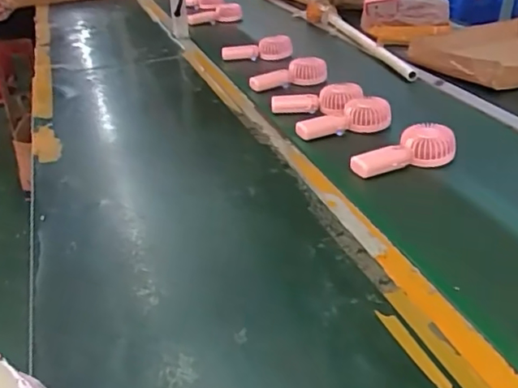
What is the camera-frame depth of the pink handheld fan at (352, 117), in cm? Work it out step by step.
Edges: (295, 125), (391, 114)
True size across the line of sight ≈ 18.3 cm
Size in the image = √((391 − 295)² + (125 − 114)²) = 97 px
Focal length ≈ 540 px
Depth = focal length × true size ÷ size in the image = 540 × 18.3 ÷ 97 = 101.9 cm
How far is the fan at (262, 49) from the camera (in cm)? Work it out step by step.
Edges: (221, 57), (292, 45)
True size across the line of sight ≈ 18.6 cm
Size in the image = √((292 − 221)² + (57 − 45)²) = 72 px
Depth = focal length × true size ÷ size in the image = 540 × 18.6 ÷ 72 = 139.5 cm
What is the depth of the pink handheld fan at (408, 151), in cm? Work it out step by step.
Edges: (350, 158), (455, 141)
True size across the line of sight ≈ 17.9 cm
Size in the image = √((455 − 350)² + (158 − 141)²) = 106 px
Depth = focal length × true size ÷ size in the image = 540 × 17.9 ÷ 106 = 91.2 cm
